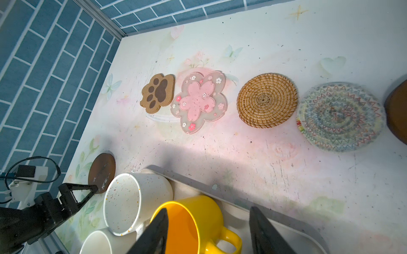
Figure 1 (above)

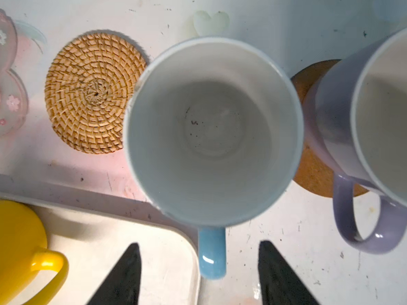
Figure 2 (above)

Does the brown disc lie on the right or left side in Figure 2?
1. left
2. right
2. right
